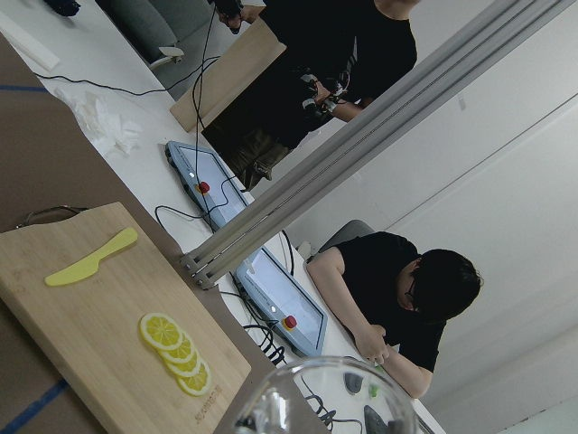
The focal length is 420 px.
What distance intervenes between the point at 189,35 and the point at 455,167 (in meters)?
1.656

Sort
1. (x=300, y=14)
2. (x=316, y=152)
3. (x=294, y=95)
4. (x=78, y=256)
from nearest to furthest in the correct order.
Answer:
1. (x=78, y=256)
2. (x=316, y=152)
3. (x=300, y=14)
4. (x=294, y=95)

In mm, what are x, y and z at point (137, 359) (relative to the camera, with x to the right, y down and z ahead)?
(-178, 168, 488)

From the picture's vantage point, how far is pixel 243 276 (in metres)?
0.973

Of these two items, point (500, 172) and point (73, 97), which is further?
point (500, 172)

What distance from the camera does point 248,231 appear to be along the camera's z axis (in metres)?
0.647

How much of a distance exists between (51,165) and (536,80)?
2357 millimetres

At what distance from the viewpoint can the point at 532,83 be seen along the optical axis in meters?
2.186

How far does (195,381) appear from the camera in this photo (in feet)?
1.737

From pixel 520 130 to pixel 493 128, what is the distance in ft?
0.452

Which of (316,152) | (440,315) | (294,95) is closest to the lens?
(316,152)

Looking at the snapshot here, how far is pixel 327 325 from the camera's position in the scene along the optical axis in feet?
3.750

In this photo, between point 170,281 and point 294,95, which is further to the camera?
point 294,95

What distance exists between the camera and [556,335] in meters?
2.210

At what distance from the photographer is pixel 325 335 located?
1182 millimetres

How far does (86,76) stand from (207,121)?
0.385 metres

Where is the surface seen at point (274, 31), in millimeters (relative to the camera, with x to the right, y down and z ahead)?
(-45, -520, 1180)

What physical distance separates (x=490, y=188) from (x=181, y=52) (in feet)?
6.054

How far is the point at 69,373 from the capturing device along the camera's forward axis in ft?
1.378

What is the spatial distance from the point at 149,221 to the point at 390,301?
3.165ft

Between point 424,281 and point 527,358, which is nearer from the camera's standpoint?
point 424,281

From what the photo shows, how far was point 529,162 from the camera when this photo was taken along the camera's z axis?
7.495 feet

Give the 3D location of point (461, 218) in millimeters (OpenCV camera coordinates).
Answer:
(1005, 16, 2442)
